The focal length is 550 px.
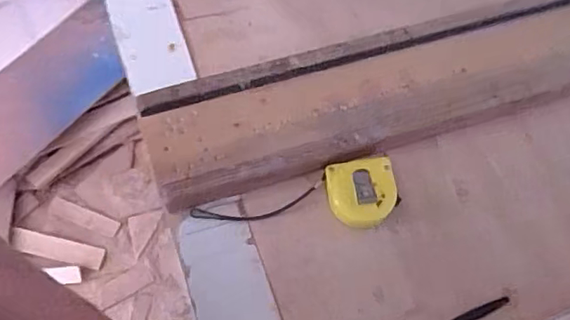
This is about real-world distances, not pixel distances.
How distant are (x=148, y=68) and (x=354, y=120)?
238 mm

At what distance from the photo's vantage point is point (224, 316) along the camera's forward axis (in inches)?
20.33

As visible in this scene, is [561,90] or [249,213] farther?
[561,90]

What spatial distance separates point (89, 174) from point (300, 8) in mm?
977

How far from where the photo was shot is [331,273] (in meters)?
0.540

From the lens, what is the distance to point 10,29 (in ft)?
4.884

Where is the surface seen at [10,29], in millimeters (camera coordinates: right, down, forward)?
(-740, -351, 1489)

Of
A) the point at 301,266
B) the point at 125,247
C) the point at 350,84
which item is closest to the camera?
the point at 301,266

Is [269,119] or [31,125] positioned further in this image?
[31,125]

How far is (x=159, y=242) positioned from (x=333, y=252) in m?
0.931

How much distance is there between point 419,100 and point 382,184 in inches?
4.18

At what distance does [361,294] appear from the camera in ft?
1.739

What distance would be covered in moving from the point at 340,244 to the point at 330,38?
224 millimetres

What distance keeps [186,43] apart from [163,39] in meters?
0.027

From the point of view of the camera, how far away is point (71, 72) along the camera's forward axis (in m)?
1.498

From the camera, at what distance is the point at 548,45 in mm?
623

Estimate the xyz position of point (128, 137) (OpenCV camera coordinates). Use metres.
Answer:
(-0.424, -0.060, 1.494)

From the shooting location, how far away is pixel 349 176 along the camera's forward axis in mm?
553

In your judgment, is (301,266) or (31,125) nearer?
(301,266)

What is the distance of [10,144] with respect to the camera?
1429 millimetres

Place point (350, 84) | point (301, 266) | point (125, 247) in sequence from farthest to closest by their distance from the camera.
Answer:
point (125, 247) > point (350, 84) > point (301, 266)

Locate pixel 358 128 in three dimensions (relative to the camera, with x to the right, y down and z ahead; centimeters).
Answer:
(7.6, -3.3, 57.6)

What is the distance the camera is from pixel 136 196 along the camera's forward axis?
4.686 ft
